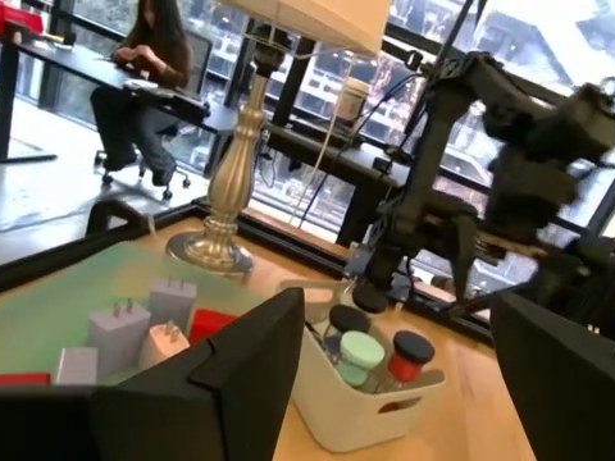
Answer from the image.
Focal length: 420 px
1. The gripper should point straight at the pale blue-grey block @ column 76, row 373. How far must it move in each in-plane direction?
0.224 m left, then 0.150 m down.
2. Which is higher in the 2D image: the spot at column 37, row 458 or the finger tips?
The finger tips.
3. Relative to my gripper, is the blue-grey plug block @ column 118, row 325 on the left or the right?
Left.
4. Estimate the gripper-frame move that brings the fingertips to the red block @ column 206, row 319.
0.162 m left, then 0.166 m down, then 0.264 m forward.
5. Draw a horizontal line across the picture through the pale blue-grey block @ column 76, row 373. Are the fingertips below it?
No.
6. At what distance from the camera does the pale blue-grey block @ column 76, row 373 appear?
0.312 m.
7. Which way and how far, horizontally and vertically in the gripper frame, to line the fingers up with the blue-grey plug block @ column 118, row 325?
0.220 m left, then 0.143 m down.
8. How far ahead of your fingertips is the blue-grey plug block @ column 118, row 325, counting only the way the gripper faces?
0.215 m.
